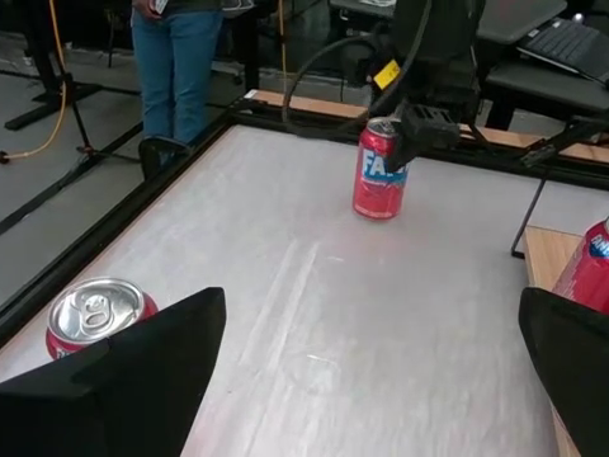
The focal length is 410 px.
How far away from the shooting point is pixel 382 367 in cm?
37.1

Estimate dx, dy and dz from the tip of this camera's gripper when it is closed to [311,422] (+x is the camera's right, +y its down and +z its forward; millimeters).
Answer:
(-11, 137, 222)

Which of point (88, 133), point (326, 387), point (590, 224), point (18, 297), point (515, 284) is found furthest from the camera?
point (88, 133)

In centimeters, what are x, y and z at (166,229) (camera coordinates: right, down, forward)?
(-16.7, 0.1, 51.2)

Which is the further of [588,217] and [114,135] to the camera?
[114,135]

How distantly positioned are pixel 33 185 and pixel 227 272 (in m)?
1.962

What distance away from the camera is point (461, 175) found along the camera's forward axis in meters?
0.637

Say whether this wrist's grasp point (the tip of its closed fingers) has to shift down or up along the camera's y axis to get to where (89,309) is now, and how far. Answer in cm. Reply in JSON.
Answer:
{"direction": "down", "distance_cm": 2.9}

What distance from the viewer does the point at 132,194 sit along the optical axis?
54.3cm

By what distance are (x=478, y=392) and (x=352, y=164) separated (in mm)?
396

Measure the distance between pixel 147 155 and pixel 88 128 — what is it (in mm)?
2160

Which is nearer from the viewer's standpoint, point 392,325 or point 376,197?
point 392,325

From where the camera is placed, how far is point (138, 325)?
0.082 meters

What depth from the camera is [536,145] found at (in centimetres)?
63.8

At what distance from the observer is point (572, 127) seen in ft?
1.951

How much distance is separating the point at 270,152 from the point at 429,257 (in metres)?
0.312

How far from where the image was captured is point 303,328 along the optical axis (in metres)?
0.404

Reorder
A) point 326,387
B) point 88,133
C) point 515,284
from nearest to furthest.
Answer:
point 326,387
point 515,284
point 88,133

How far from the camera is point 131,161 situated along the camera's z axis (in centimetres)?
220.5

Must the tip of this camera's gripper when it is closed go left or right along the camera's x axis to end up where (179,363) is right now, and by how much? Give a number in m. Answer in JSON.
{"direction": "left", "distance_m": 0.042}

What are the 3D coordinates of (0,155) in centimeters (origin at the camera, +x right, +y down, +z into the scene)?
(-153.9, -36.9, 217.0)

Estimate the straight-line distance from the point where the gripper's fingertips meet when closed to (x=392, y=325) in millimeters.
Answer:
317

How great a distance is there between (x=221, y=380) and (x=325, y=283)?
15.0cm

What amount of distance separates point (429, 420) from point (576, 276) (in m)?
0.165

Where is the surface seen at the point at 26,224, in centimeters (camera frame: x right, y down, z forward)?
(-116.6, -1.8, 178.7)

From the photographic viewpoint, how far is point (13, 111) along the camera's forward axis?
261.8 centimetres
